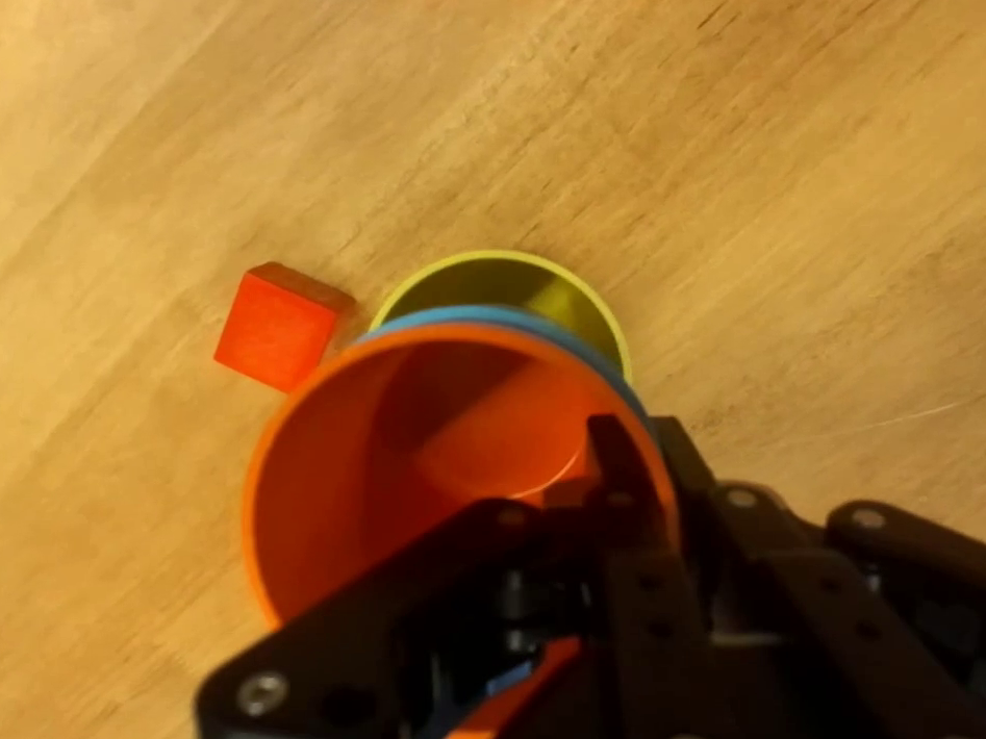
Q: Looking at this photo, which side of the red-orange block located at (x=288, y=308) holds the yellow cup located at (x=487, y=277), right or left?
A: Right.
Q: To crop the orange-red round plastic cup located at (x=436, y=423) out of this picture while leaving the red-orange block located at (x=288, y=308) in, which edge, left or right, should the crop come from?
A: Right.
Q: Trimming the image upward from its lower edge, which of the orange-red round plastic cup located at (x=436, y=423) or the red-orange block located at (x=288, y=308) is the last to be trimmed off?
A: The red-orange block.
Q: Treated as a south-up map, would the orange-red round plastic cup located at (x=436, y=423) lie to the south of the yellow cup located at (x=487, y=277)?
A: No.
